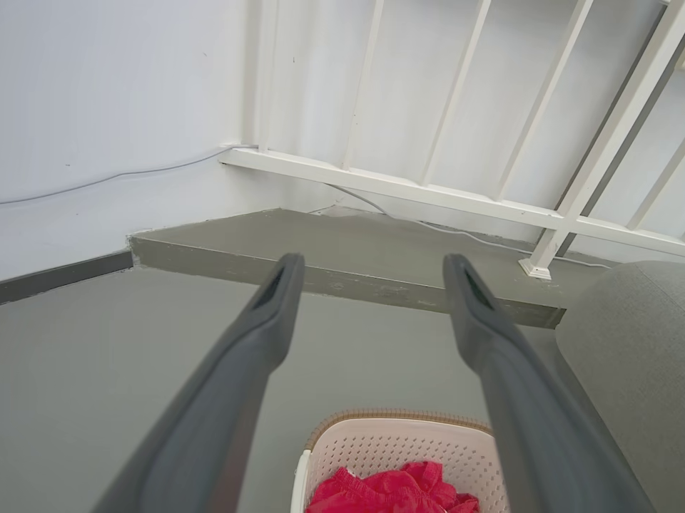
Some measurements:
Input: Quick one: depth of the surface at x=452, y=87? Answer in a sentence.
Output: The camera is 70.6 centimeters from the surface at x=452, y=87.
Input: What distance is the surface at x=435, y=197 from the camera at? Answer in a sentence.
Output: I'd estimate 82.2 centimeters.
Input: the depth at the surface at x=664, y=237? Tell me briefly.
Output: 90.1 centimeters or so.
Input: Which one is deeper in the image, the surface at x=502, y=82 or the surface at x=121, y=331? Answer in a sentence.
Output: The surface at x=502, y=82, it's more distant.
